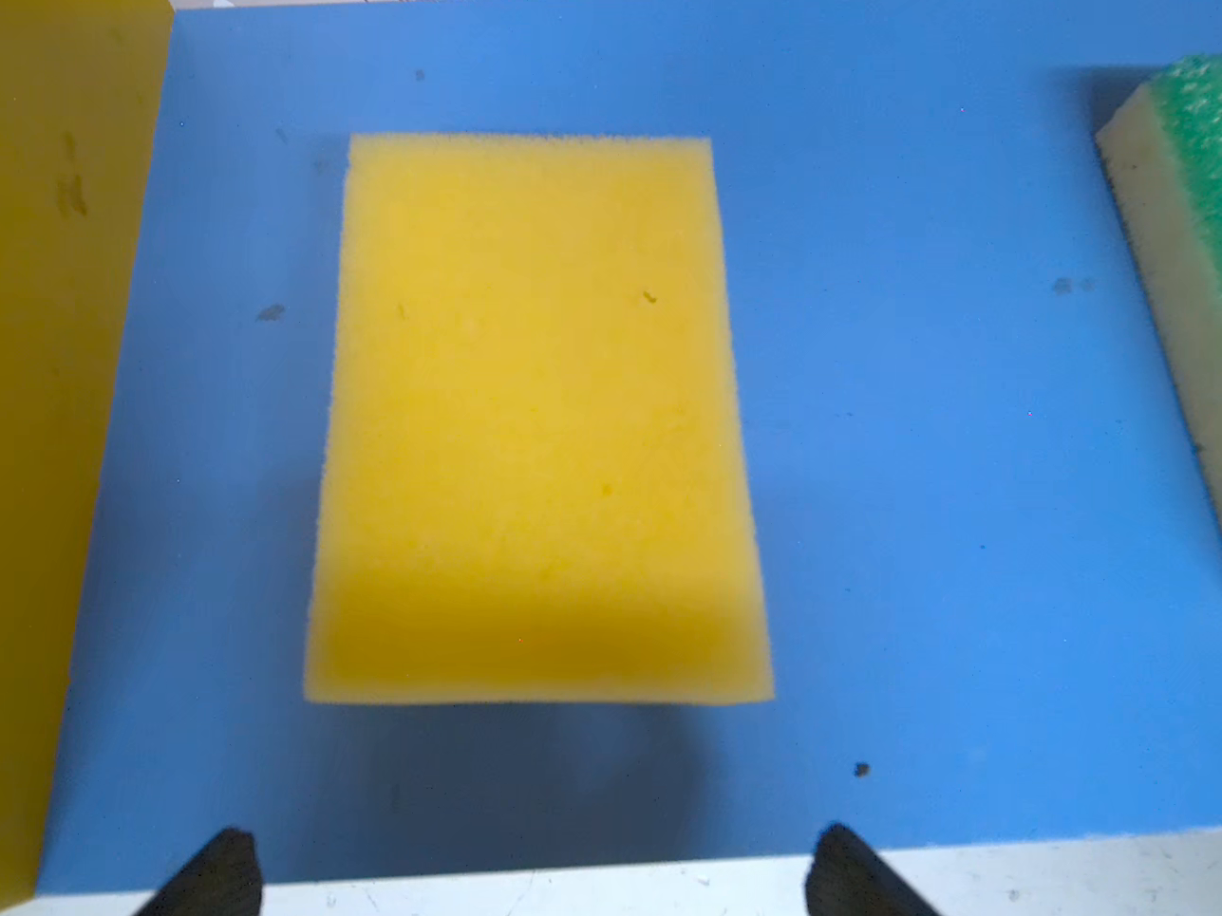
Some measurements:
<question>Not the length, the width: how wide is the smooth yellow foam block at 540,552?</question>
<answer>68 millimeters.</answer>
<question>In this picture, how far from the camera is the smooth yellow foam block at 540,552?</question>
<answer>100 millimeters.</answer>
